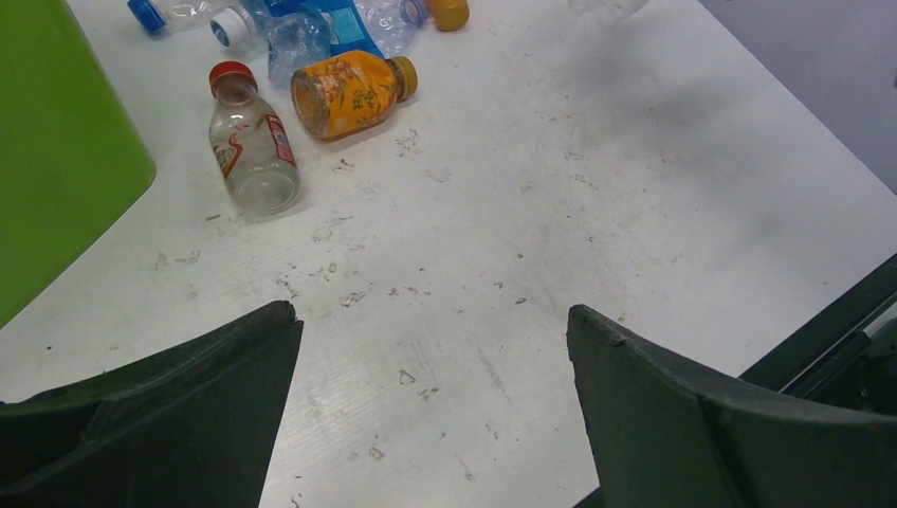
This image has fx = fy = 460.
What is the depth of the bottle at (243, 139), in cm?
36.5
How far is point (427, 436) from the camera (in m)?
0.35
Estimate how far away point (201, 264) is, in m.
0.37
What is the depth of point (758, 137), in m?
0.56
